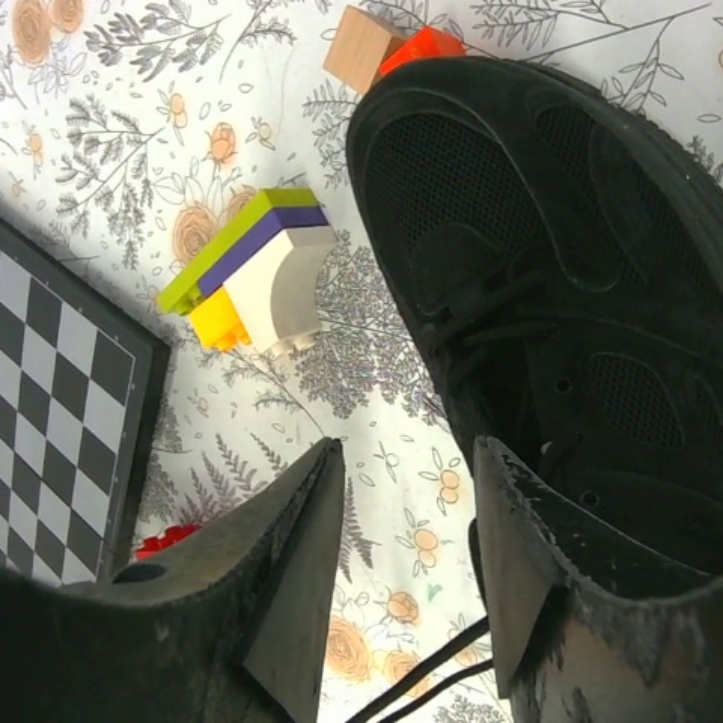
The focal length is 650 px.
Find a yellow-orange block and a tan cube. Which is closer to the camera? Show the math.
Yellow-orange block: at (216, 323), depth ≈ 31.4 cm
Tan cube: at (366, 38), depth ≈ 24.6 cm
Comparison: 24.6 < 31.4
Answer: tan cube
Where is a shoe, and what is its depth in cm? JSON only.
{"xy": [580, 285], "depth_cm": 17.6}
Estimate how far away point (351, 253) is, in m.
0.301
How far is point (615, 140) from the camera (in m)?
0.194
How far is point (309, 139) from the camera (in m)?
0.300
